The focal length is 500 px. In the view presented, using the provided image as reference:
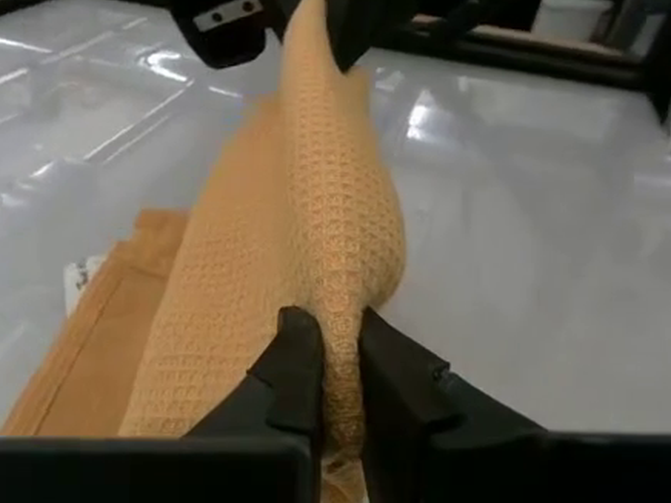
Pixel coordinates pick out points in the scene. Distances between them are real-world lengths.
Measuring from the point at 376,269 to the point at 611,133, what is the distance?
453 millimetres

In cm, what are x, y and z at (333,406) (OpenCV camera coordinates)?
(-0.1, 2.6, 8.5)

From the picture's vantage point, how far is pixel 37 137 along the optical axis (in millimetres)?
355

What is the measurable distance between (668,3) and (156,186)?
55.9 centimetres

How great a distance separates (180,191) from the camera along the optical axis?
32.2 cm

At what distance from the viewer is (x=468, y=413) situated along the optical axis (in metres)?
0.064

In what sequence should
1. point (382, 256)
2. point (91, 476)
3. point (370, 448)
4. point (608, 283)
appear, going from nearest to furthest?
point (91, 476) < point (370, 448) < point (382, 256) < point (608, 283)

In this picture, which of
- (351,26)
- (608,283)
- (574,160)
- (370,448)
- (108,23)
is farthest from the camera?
(108,23)

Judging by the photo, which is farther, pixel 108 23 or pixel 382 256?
pixel 108 23

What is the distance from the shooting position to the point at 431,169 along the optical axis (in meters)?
0.382

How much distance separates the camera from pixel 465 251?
0.310 m

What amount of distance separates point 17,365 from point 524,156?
38.0 centimetres

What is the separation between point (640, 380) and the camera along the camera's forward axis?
0.818ft

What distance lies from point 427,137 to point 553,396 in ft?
0.818

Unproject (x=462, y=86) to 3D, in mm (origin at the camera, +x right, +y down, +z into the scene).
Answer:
(127, -168, 523)

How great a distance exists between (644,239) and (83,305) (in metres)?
0.342

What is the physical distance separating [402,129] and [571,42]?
13.35 inches

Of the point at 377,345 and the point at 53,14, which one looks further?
the point at 53,14

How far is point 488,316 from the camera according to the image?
27.0 cm

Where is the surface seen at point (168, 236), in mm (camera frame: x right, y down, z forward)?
(-97, -9, 281)

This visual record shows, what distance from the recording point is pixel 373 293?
3.97 inches

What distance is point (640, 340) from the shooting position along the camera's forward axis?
269mm

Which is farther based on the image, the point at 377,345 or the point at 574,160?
the point at 574,160
